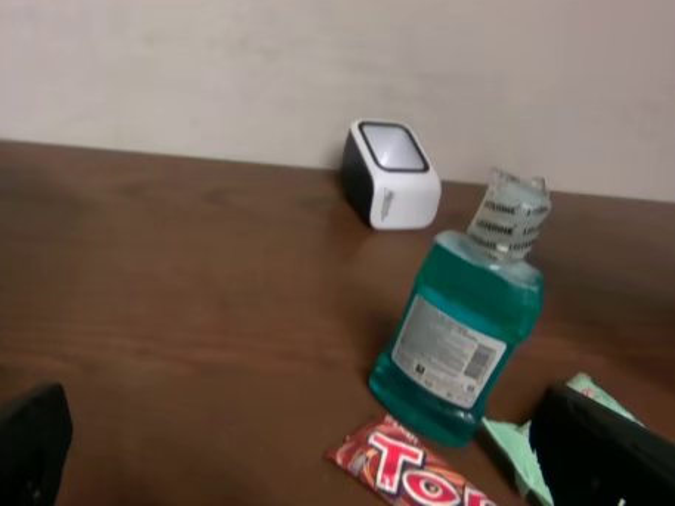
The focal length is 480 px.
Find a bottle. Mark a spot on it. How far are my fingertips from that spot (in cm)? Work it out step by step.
Where the fingertips would meet: at (293, 411), depth ~ 9.5 cm
Bottle: at (474, 304), depth ~ 26.4 cm
Forward = object depth - fingertip depth = 26.4 - 9.5 = 16.9 cm
Right of the fingertips ~ 9.8 cm
Down from the fingertips ~ 0.1 cm
Total distance = sqrt(forward**2 + right**2 + down**2) = sqrt(16.9**2 + 9.8**2 + 0.1**2) = 19.5 cm
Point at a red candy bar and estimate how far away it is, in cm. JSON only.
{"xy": [381, 455], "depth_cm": 28.0}
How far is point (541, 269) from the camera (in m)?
0.536
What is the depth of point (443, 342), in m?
0.283
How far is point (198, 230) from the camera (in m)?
0.473
